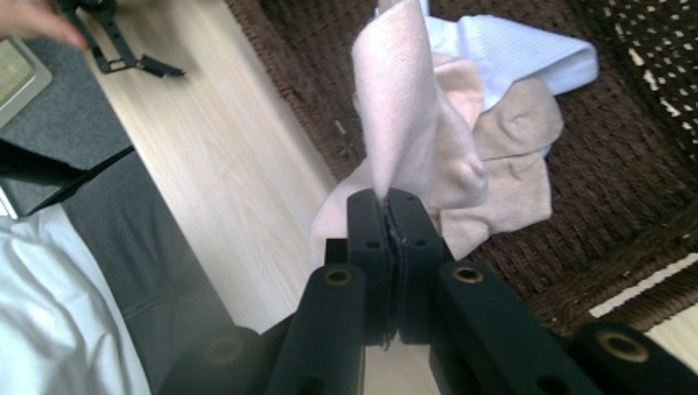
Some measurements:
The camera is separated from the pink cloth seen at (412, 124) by thirteen centimetres.
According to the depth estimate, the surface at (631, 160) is thirty centimetres from the camera.
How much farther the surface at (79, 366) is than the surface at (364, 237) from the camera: thirty-two centimetres.
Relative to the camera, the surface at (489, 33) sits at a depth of thirty centimetres.
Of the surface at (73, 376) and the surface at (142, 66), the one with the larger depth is the surface at (73, 376).
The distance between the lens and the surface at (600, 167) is thirty-one centimetres.
